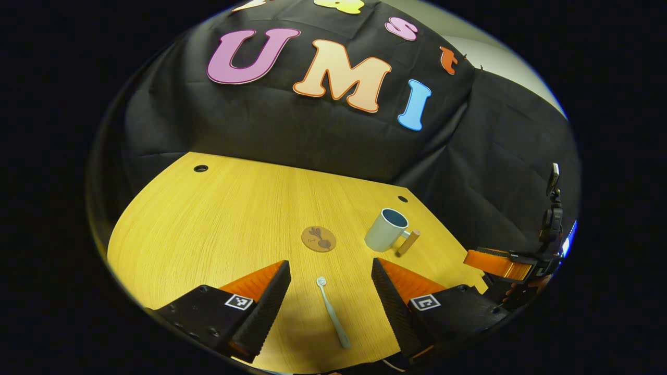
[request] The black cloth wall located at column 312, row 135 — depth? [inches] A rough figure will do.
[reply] Looks like 23 in.
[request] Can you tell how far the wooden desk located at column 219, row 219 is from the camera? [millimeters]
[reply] Maybe 296 mm.
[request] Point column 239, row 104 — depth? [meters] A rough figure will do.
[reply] It's 0.43 m away.
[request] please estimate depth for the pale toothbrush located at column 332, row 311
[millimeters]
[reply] I'd say 199 mm.
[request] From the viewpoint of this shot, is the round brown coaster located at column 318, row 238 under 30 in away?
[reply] Yes.
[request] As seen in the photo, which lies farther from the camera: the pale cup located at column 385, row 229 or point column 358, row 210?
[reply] Point column 358, row 210, by depth.
